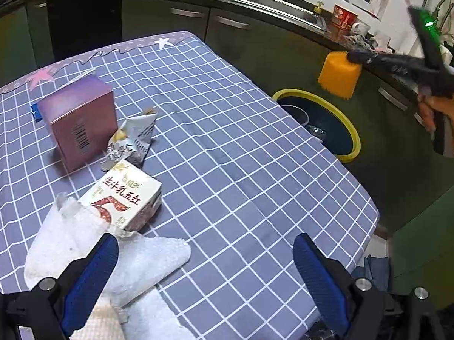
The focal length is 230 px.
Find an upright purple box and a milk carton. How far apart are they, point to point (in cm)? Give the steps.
Upright purple box: pixel (79, 121), depth ≈ 21.2 cm
Milk carton: pixel (124, 197), depth ≈ 19.9 cm
Difference in the image plane ≈ 9.5 cm
Depth difference = 21.2 - 19.9 = 1.3 cm
Total distance = √(difference in the image plane² + depth difference²) = √(9.5² + 1.3²) = 9.6 cm
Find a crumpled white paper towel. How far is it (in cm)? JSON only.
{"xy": [139, 278], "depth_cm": 17.5}
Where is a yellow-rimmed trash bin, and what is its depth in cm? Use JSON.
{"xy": [354, 138], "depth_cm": 46.8}
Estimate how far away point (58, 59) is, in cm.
112.7
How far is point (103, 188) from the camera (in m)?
0.201
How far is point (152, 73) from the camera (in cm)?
38.9
